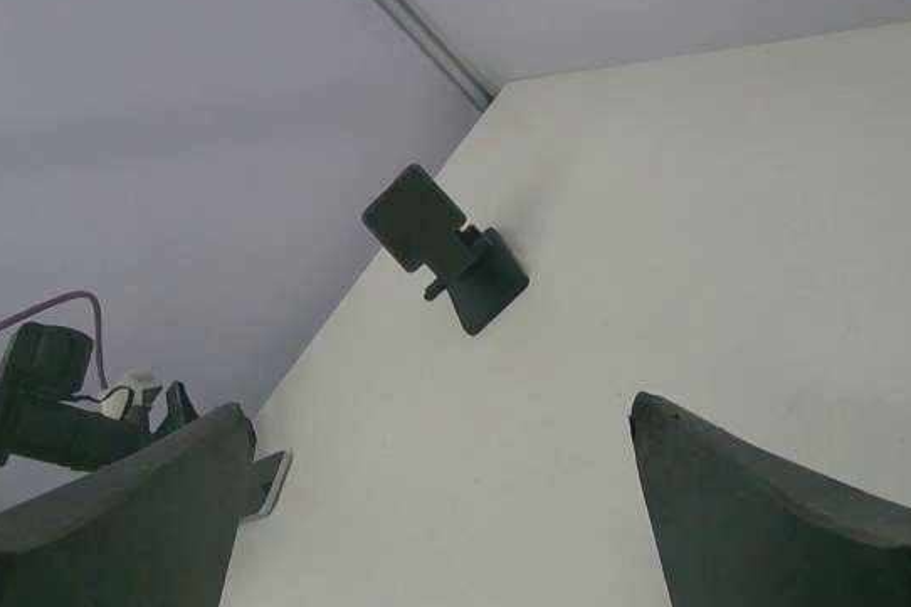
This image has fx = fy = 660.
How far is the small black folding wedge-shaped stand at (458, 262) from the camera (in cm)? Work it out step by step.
True span ≈ 13.9 cm
Endpoints: (387, 191), (505, 309)
Span in the image = √((505 − 387)² + (309 − 191)²) = 167 px
Depth = focal length × true span ÷ span in the image = 660 × 13.9 ÷ 167 = 54.9 cm
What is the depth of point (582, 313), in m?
0.476
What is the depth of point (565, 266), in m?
0.525
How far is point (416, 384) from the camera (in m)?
0.586
